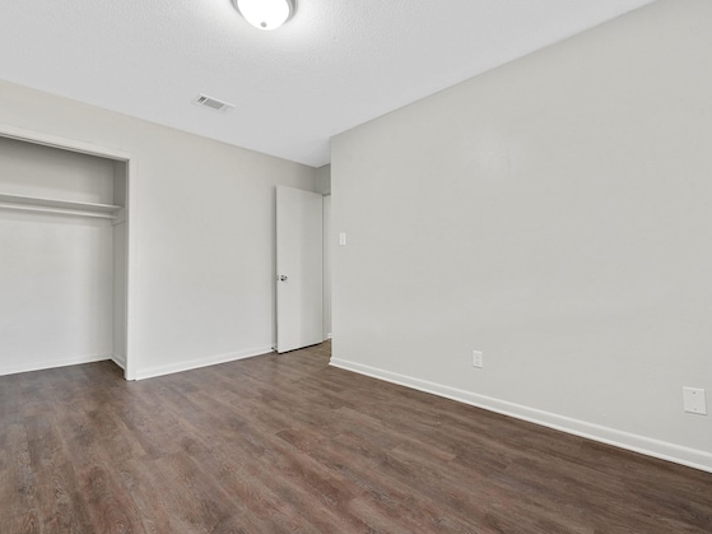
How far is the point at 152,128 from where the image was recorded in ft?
11.3

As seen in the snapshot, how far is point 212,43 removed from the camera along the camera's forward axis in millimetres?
2268

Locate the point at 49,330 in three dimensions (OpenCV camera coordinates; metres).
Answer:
(-3.28, 0.68, 3.56)

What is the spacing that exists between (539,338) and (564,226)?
78 centimetres

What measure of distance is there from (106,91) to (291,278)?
8.62 feet

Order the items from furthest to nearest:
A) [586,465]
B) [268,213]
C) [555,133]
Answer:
1. [268,213]
2. [555,133]
3. [586,465]

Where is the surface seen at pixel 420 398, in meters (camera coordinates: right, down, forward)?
(0.54, 1.10, 2.83)

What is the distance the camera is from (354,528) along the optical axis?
1.39 metres

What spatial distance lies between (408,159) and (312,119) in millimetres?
1082

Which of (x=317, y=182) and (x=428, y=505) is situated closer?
(x=428, y=505)

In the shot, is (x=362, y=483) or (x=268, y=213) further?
(x=268, y=213)

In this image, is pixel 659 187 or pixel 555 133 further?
pixel 555 133

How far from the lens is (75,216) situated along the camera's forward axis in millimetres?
3716

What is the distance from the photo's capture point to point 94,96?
291 centimetres

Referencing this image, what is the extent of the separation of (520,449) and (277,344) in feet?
10.1

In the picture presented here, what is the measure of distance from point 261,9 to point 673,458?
132 inches

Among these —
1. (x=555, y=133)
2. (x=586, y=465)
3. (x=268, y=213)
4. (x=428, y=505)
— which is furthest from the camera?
(x=268, y=213)

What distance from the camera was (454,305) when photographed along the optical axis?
2.81 m

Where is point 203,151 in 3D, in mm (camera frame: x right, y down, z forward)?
(-1745, -1322, 3825)

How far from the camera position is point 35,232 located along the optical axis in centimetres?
350

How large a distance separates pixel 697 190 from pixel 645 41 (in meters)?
0.92

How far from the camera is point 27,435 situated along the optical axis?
216cm

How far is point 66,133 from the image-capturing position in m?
2.95
